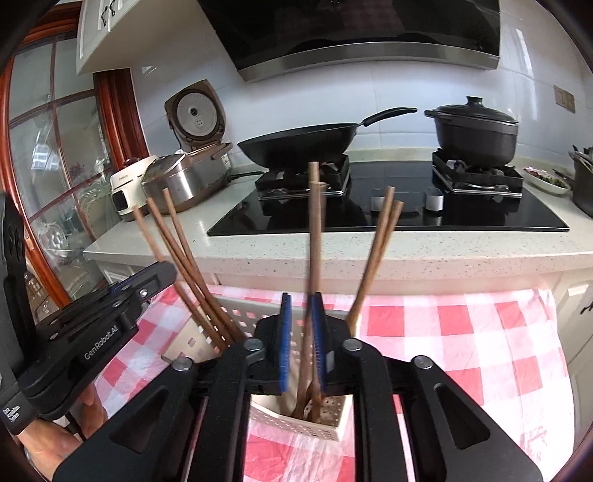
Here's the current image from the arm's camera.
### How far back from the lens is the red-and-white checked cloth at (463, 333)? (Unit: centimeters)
25cm

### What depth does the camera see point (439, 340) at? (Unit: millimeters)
258mm

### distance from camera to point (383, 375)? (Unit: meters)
0.06m

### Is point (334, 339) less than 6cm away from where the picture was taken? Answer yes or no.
no

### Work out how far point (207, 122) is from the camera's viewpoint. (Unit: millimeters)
767mm

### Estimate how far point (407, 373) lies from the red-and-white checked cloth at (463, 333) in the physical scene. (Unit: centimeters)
28cm

